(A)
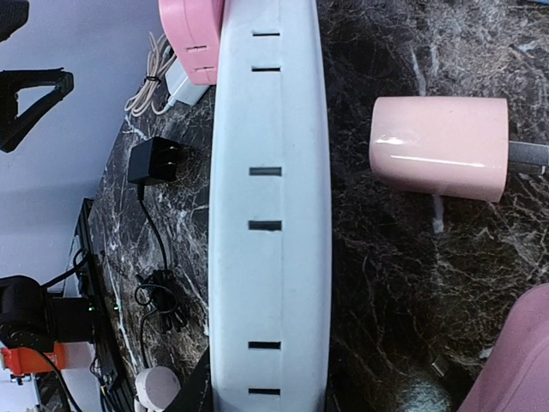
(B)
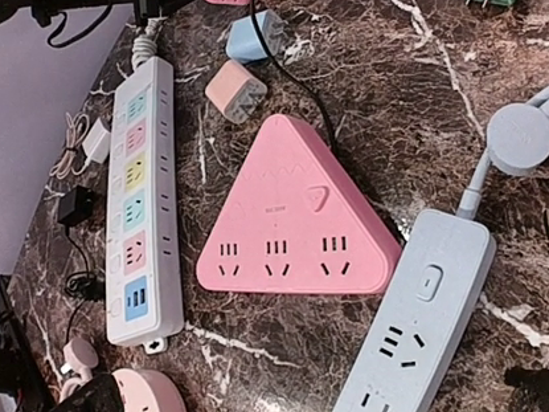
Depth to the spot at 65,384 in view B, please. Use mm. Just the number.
430

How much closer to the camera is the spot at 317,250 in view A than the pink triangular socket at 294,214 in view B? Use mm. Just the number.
210

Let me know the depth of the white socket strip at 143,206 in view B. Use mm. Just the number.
398

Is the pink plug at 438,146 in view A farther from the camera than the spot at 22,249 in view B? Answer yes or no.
No

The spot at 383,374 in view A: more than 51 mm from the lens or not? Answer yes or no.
Yes

